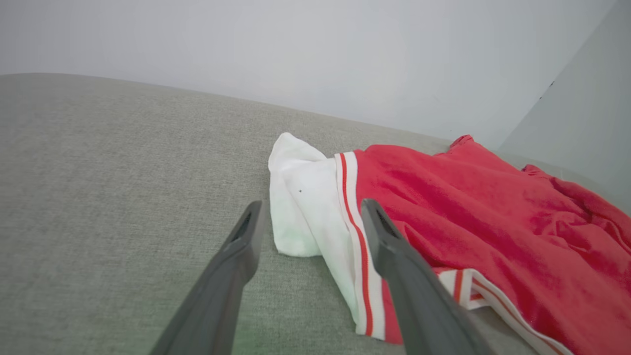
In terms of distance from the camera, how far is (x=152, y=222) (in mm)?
161

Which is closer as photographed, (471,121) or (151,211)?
(151,211)

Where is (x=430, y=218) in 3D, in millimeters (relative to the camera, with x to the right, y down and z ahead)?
(86, 36, 179)

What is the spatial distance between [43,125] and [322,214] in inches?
10.54

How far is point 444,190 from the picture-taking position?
20.0cm

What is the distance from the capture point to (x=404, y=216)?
7.11 inches

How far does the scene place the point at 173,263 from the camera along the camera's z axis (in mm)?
144

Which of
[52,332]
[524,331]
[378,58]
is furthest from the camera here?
[378,58]

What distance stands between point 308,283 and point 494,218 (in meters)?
0.151

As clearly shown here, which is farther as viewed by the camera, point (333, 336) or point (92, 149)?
point (92, 149)

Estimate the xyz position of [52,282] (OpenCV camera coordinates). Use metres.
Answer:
(-0.139, 0.060, 0.122)

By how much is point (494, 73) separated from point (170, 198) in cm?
62.5

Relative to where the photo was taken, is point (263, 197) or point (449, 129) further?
point (449, 129)

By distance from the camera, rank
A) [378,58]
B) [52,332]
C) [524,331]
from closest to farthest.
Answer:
[52,332]
[524,331]
[378,58]

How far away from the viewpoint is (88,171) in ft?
0.597

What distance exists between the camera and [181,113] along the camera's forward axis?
277 mm

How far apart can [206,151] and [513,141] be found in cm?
73.4

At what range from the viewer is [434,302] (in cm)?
6.2

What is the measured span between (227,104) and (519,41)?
1.839 ft

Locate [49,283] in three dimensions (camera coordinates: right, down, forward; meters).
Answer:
(-0.140, 0.060, 0.121)

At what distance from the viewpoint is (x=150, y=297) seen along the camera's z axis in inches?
5.05

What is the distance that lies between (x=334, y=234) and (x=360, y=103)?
41.7 cm

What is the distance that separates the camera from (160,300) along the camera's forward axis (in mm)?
129
